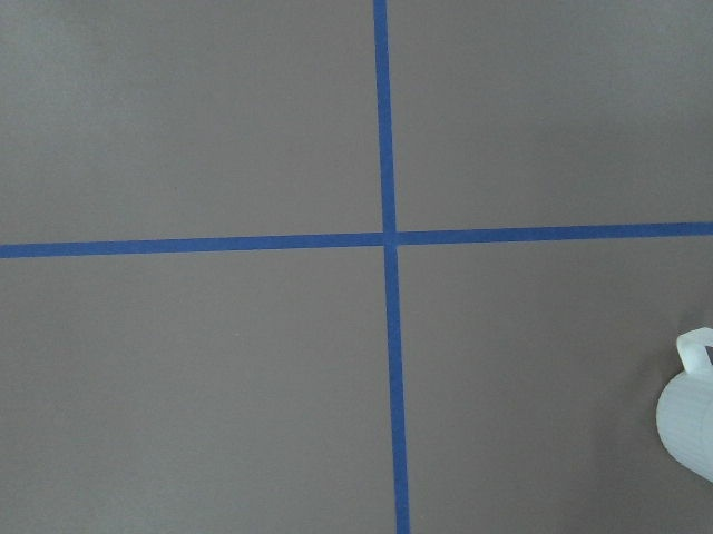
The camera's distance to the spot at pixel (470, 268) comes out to 378 mm.
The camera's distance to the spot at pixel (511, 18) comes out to 388 mm.
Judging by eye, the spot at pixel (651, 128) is 382 mm from the camera.
